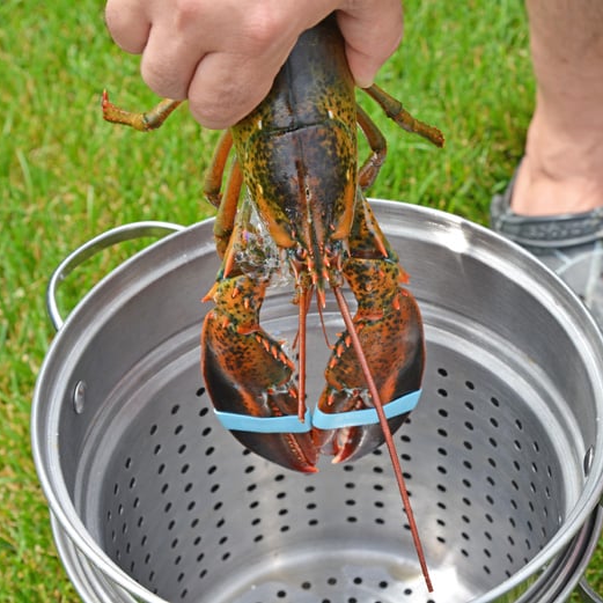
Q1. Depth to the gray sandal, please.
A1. The estimated depth of the gray sandal from the camera is 1076 millimetres.

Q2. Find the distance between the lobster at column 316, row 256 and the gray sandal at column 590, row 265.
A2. The estimated distance from the gray sandal at column 590, row 265 to the lobster at column 316, row 256 is 380 millimetres.

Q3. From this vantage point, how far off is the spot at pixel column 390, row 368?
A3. Relative to the camera, the spot at pixel column 390, row 368 sits at a depth of 788 millimetres.

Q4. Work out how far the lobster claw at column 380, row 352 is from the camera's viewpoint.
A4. The lobster claw at column 380, row 352 sits 784 millimetres from the camera.

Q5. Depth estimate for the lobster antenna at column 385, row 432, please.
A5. The scene depth at the lobster antenna at column 385, row 432 is 718 millimetres.

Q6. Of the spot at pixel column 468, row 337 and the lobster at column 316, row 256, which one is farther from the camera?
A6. Of the two, the lobster at column 316, row 256 and the spot at pixel column 468, row 337, the farther is the spot at pixel column 468, row 337.

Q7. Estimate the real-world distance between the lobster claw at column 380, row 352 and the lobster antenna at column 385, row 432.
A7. A string stretched from the lobster claw at column 380, row 352 to the lobster antenna at column 385, row 432 would measure 73 millimetres.

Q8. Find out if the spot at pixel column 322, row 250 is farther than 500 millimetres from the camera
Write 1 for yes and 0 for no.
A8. 1

